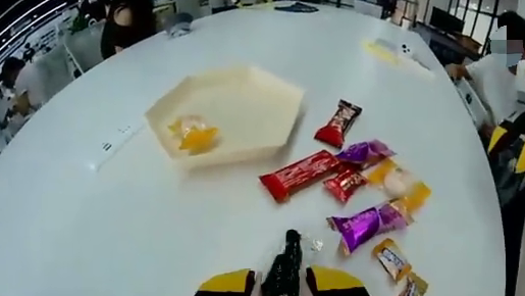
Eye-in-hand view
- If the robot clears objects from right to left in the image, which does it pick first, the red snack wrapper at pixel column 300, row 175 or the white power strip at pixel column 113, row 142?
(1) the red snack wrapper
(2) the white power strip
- (1) the red snack wrapper
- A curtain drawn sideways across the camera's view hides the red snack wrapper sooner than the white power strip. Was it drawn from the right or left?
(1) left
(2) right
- (2) right
